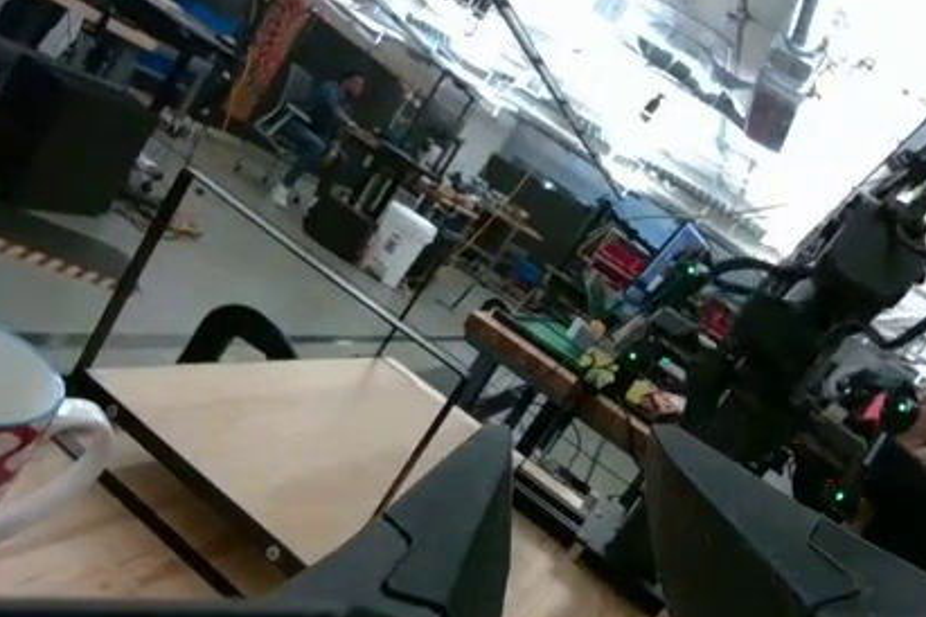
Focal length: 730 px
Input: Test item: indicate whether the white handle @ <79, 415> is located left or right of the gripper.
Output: left
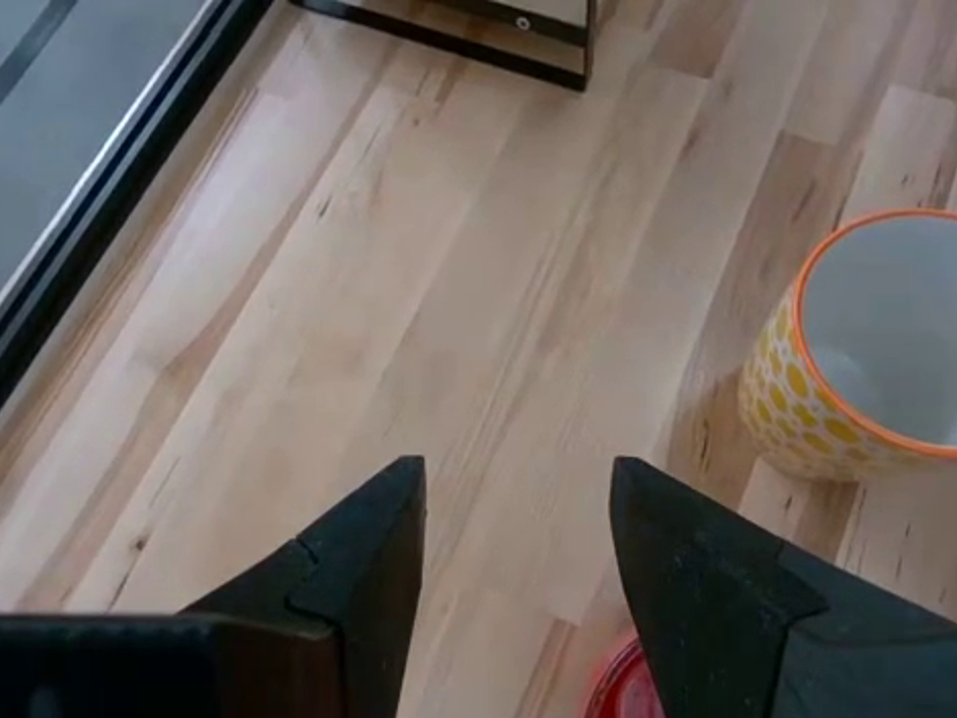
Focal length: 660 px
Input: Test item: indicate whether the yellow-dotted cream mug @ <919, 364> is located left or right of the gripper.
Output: right
